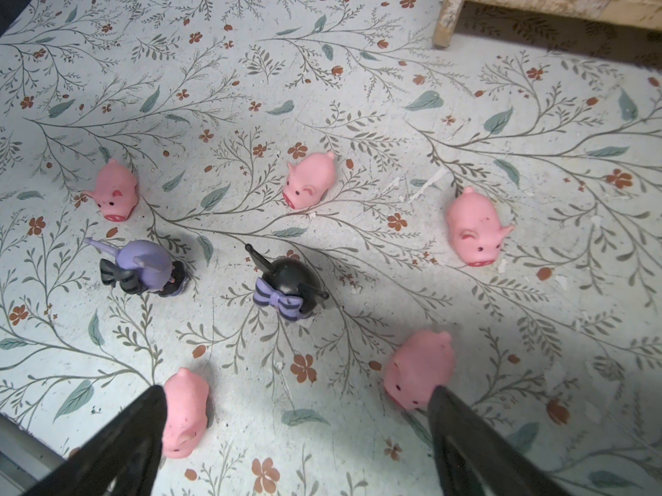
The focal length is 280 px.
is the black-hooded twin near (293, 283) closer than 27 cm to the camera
Yes.
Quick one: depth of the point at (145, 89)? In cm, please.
About 27.8 cm.
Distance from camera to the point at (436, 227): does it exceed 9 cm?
Yes.
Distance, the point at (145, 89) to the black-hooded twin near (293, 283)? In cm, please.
About 28.2 cm.
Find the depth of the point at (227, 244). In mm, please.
About 224 mm.
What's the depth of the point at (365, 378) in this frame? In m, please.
About 0.193 m.
